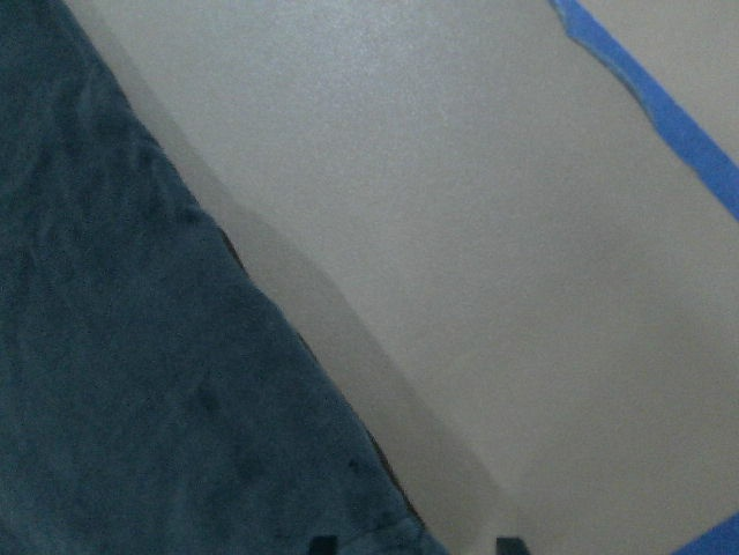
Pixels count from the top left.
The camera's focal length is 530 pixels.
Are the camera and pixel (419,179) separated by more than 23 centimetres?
no

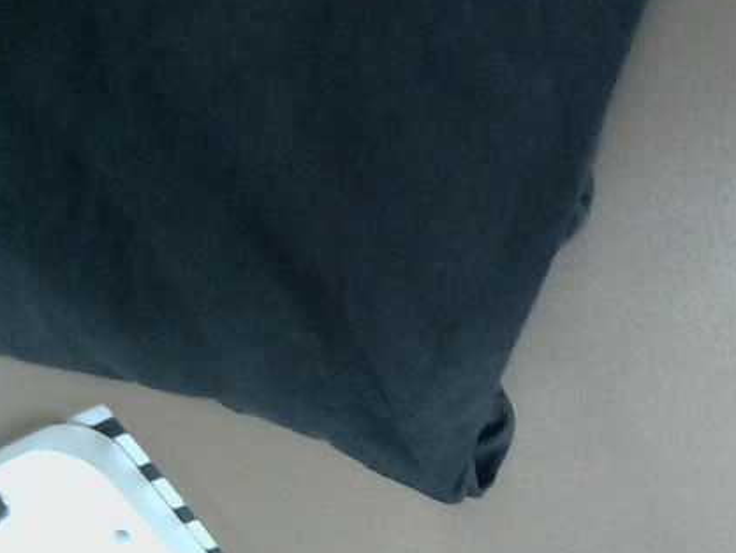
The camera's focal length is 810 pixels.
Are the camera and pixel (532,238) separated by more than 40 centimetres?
no

